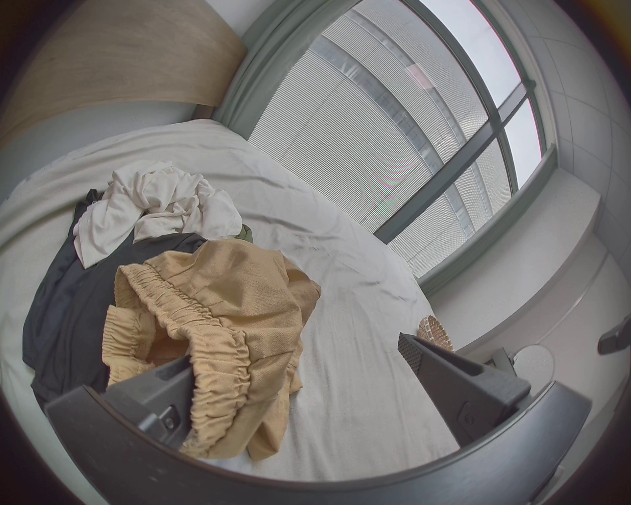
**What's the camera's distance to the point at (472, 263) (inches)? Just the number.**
61.3

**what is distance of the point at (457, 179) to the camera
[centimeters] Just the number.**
109.6

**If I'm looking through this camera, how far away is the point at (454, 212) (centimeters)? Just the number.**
134.1

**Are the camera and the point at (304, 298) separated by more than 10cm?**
yes

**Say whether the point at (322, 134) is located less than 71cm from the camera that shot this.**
no

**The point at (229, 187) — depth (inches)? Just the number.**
18.0

